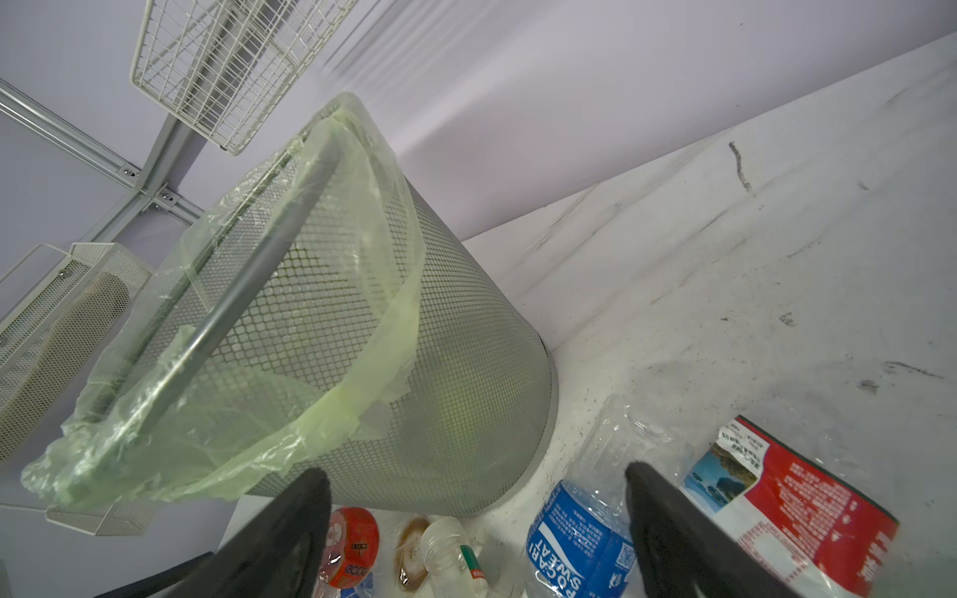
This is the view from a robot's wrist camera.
(1) The blue-labelled bottle at (580, 543) within 70 mm of the fingers' ends?
Solution: nope
(2) Forward gap along the approach axis between gripper tips and the red-labelled bottle at (791, 497)? Answer in a sentence.
Solution: To be level with the red-labelled bottle at (791, 497), the gripper must still advance 50 mm.
(3) I'm trying to aim at the red-labelled bottle at (791, 497) — tell me the sideways and up/down shift. Answer in a sentence.
Solution: In the wrist camera view, aligning the jaws with the red-labelled bottle at (791, 497) takes a move of 165 mm to the right and 79 mm down.
